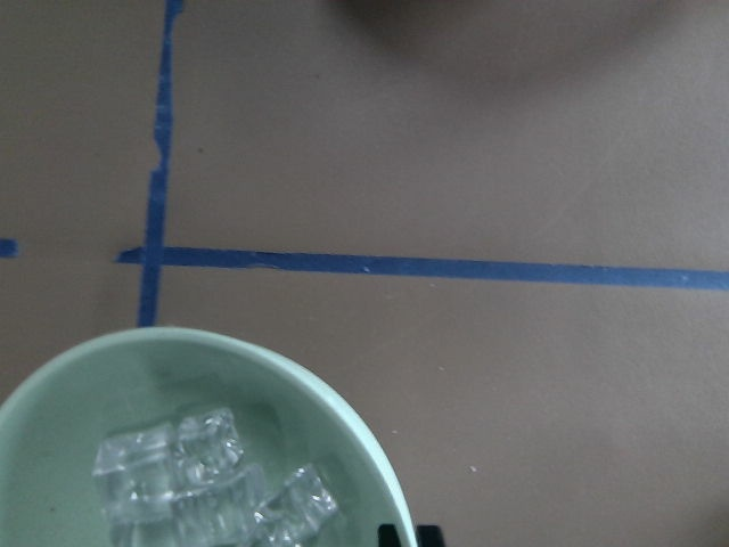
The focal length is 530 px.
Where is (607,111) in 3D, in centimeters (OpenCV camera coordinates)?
(13.1, -8.7, 28.6)

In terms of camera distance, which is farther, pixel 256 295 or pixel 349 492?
pixel 256 295

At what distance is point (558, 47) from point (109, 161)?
0.823ft

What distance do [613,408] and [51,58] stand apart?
14.01 inches

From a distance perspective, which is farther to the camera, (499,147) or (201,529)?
(499,147)

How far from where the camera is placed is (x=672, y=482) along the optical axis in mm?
278

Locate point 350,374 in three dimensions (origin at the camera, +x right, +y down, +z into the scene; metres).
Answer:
(-0.008, 0.054, 0.279)

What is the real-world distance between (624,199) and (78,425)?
0.911ft

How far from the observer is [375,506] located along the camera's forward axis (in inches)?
7.59

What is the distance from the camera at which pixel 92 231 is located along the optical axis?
0.28m

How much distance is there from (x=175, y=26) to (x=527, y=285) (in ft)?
0.78

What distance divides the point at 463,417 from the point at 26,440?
0.20 meters

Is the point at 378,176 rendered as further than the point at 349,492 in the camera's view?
Yes

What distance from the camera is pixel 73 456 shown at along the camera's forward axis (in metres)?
0.19

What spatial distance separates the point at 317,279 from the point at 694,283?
0.665ft

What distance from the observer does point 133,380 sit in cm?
19.1

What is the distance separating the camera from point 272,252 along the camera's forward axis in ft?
0.92

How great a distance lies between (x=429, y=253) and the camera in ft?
0.93

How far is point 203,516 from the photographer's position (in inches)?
7.44

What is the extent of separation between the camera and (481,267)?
0.925ft

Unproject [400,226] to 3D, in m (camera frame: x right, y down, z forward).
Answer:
(0.018, -0.024, 0.282)
